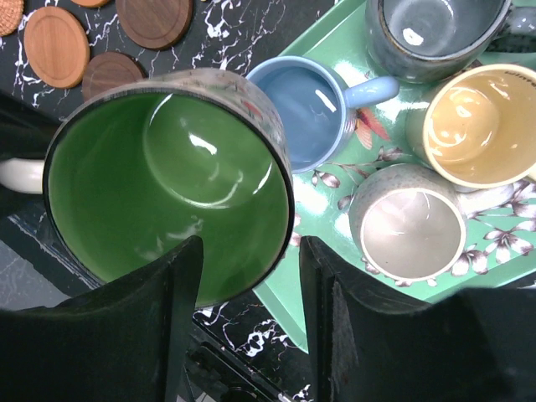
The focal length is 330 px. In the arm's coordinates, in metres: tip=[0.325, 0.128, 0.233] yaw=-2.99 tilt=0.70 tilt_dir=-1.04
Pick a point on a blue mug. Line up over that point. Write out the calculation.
Blue mug: at (316, 106)
Spot straight below the gripper: (268, 223)
Gap right in the image ~ 0.000 m
Gap up in the image ~ 0.070 m
Image right, in the arm's axes = (cos(yaw), sin(yaw)) = (cos(-2.99), sin(-2.99)) = (-0.989, -0.151)
Image up, in the arm's axes = (-sin(yaw), cos(yaw)) = (0.151, -0.989)
Move = gap right * image right + gap up * image up = 0.000 * (-0.989, -0.151) + 0.070 * (0.151, -0.989) = (0.011, -0.069) m
New position = tip + move = (0.325, 0.128) + (0.011, -0.069) = (0.336, 0.059) m
Length of the move = sqrt(0.011**2 + (-0.069)**2) = 0.070 m
Lined up before the move (within 0.02 m)? 0.070 >= 0.02, so no
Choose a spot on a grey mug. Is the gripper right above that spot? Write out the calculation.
Grey mug: at (423, 41)
Spot straight below the gripper: (268, 223)
Gap right in the image ~ 0.092 m
Gap up in the image ~ 0.125 m
Image right, in the arm's axes = (cos(yaw), sin(yaw)) = (cos(-2.99), sin(-2.99)) = (-0.989, -0.151)
Image up, in the arm's axes = (-sin(yaw), cos(yaw)) = (0.151, -0.989)
Move = gap right * image right + gap up * image up = 0.092 * (-0.989, -0.151) + 0.125 * (0.151, -0.989) = (-0.072, -0.138) m
New position = tip + move = (0.325, 0.128) + (-0.072, -0.138) = (0.253, -0.010) m
Length of the move = sqrt((-0.072)**2 + (-0.138)**2) = 0.156 m
Lined up (within 0.02 m)? 0.156 >= 0.02, so no
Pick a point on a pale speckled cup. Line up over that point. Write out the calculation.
Pale speckled cup: at (408, 213)
Spot straight below the gripper: (268, 223)
Gap right in the image ~ 0.096 m
Gap up in the image ~ -0.033 m (measured in the arm's xy plane; from this camera angle, the point appears above the landing spot)
Image right, in the arm's axes = (cos(yaw), sin(yaw)) = (cos(-2.99), sin(-2.99)) = (-0.989, -0.151)
Image up, in the arm's axes = (-sin(yaw), cos(yaw)) = (0.151, -0.989)
Move = gap right * image right + gap up * image up = 0.096 * (-0.989, -0.151) + (-0.033) * (0.151, -0.989) = (-0.100, 0.018) m
New position = tip + move = (0.325, 0.128) + (-0.100, 0.018) = (0.225, 0.146) m
Length of the move = sqrt((-0.100)**2 + 0.018**2) = 0.102 m
Lined up before the move (within 0.02 m)? 0.102 >= 0.02, so no
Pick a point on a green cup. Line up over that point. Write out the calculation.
Green cup: at (170, 158)
Spot straight below the gripper: (268, 223)
Gap right in the image ~ -0.068 m
Gap up in the image ~ 0.031 m
Image right, in the arm's axes = (cos(yaw), sin(yaw)) = (cos(-2.99), sin(-2.99)) = (-0.989, -0.151)
Image up, in the arm's axes = (-sin(yaw), cos(yaw)) = (0.151, -0.989)
Move = gap right * image right + gap up * image up = -0.068 * (-0.989, -0.151) + 0.031 * (0.151, -0.989) = (0.072, -0.020) m
New position = tip + move = (0.325, 0.128) + (0.072, -0.020) = (0.397, 0.108) m
Length of the move = sqrt(0.072**2 + (-0.020)**2) = 0.075 m
Lined up before the move (within 0.02 m)? 0.075 >= 0.02, so no
